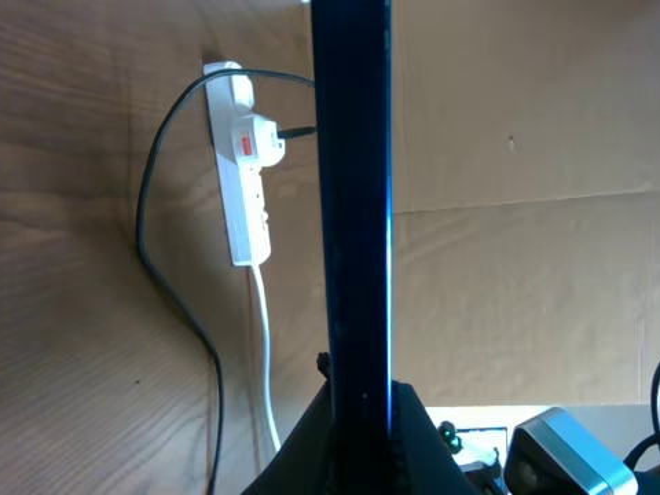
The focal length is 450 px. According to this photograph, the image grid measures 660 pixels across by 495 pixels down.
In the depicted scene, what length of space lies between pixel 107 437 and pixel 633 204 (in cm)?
86.4

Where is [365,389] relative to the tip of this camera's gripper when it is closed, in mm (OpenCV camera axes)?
(-3, -12, -26)

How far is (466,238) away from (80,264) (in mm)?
712

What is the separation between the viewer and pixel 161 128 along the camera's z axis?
34.2 centimetres

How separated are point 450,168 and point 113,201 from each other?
66.1cm

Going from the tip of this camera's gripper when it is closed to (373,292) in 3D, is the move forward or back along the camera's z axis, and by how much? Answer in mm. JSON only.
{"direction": "back", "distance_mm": 31}

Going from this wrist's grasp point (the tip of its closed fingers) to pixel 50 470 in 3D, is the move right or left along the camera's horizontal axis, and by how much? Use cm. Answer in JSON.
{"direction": "left", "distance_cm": 15.8}

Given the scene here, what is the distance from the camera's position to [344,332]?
6.7cm

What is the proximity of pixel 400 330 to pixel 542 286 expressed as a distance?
0.29 meters

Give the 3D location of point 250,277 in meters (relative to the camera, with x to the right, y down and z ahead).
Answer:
(-0.090, 0.034, 0.530)

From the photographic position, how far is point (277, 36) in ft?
2.30

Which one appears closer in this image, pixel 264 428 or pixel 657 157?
pixel 264 428

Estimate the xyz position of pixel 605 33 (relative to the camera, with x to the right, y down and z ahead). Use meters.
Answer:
(0.483, -0.376, 0.733)

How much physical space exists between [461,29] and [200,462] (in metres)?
0.79

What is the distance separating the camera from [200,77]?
44.7 cm

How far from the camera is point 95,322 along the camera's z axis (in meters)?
0.29

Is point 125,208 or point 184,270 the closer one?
point 125,208

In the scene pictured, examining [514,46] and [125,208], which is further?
[514,46]

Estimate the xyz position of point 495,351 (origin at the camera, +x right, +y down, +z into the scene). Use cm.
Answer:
(33.6, 21.1, 87.5)

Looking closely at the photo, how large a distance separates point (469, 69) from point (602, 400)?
2.285ft

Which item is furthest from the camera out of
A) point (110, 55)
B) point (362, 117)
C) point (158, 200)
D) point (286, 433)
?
point (286, 433)

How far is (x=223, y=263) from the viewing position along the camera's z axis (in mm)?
465

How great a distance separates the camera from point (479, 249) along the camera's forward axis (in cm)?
85.5

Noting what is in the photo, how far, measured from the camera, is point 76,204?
28.5cm

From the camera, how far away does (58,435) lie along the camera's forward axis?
0.856 feet

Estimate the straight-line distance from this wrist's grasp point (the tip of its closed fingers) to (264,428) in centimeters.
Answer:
48.1

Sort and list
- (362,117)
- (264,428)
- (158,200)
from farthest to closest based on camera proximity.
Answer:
(264,428)
(158,200)
(362,117)
